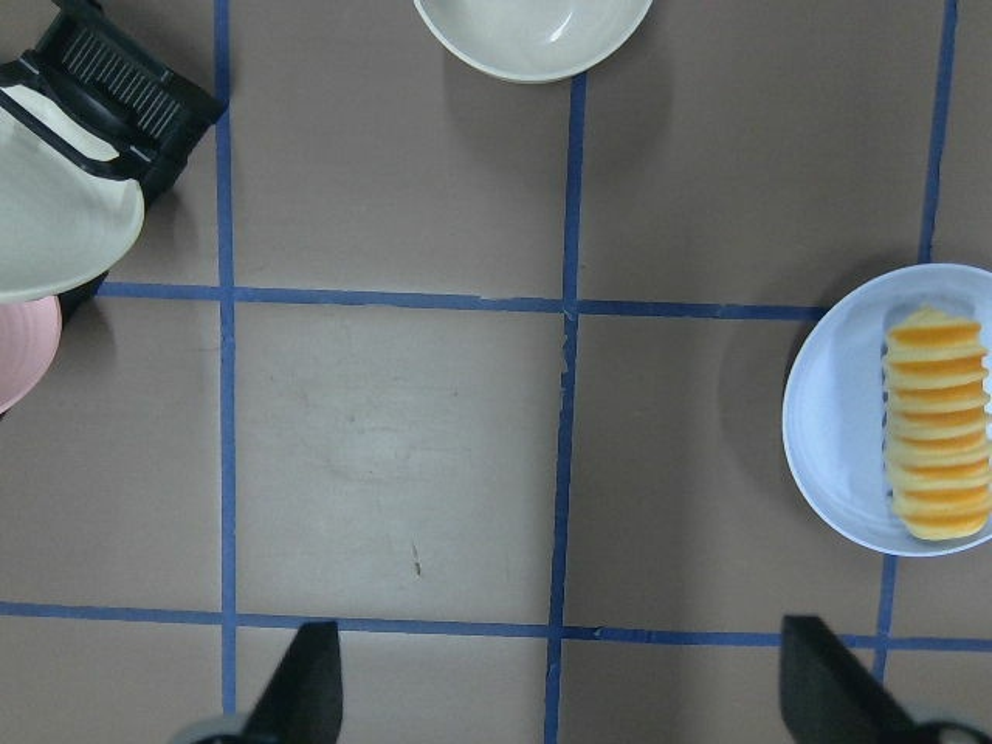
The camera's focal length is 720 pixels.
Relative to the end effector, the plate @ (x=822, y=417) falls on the right.
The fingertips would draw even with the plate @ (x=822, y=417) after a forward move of 35 centimeters.
